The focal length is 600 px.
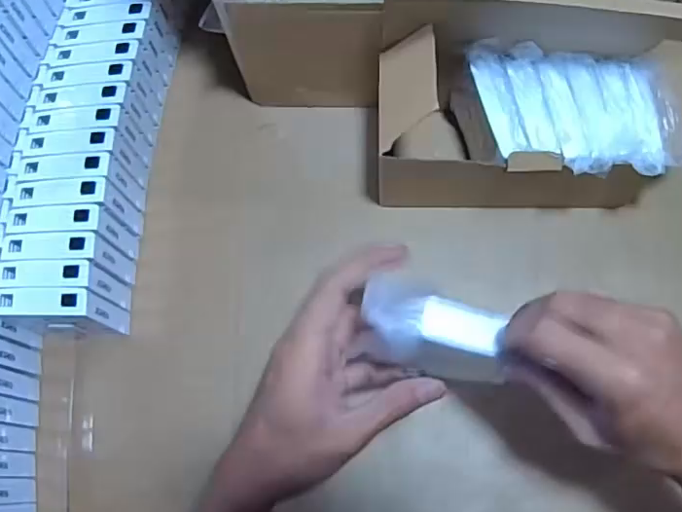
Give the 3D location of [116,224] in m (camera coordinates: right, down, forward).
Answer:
(-0.178, -0.022, 0.453)

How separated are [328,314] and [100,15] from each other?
353mm

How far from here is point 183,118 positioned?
0.535 m

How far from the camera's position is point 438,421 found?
449 mm

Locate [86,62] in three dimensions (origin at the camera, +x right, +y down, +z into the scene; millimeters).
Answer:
(-220, -159, 460)

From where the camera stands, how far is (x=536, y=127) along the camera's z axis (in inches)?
16.05

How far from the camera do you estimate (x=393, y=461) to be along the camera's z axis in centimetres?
44.4

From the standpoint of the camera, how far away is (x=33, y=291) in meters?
0.405

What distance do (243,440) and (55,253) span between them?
0.207 metres

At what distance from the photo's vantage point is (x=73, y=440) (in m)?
0.455

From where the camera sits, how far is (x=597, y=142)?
0.399 metres

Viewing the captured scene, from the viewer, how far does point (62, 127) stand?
44.5 centimetres

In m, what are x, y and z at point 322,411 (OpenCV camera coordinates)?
(-0.011, 0.085, 0.321)

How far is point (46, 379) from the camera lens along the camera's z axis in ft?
1.552
